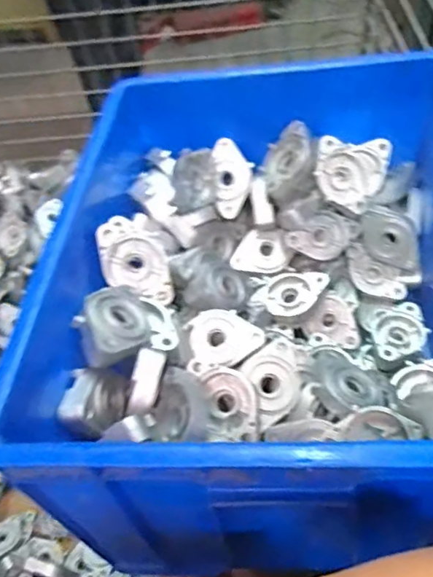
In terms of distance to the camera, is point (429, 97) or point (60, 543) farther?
point (60, 543)

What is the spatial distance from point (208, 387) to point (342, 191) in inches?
12.46

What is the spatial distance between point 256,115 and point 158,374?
1.423 feet

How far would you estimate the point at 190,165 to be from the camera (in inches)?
26.69

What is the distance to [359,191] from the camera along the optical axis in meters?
0.666

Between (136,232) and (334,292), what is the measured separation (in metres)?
0.277

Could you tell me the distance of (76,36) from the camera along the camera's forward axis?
3.683 ft

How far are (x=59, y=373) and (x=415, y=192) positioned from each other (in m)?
0.515

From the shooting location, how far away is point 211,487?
34.2cm

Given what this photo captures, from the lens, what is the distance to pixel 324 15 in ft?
3.460

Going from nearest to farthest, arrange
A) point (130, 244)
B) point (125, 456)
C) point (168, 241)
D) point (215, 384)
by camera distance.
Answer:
point (125, 456), point (215, 384), point (130, 244), point (168, 241)

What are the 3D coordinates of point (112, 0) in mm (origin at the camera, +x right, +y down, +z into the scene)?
(-196, -549, 1074)

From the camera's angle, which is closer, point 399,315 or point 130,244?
point 130,244

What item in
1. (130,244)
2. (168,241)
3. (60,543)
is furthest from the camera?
(60,543)

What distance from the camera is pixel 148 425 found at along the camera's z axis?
467mm

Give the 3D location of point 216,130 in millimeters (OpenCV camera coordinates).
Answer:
(2, -220, 764)

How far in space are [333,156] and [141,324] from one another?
0.343m

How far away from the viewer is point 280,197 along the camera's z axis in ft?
2.260

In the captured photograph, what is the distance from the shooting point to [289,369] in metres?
0.533

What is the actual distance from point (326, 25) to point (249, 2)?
0.514 feet

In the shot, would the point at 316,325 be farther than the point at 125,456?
Yes

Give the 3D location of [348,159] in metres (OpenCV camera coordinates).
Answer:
(0.168, -0.161, 0.672)

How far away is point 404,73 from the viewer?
2.175 feet
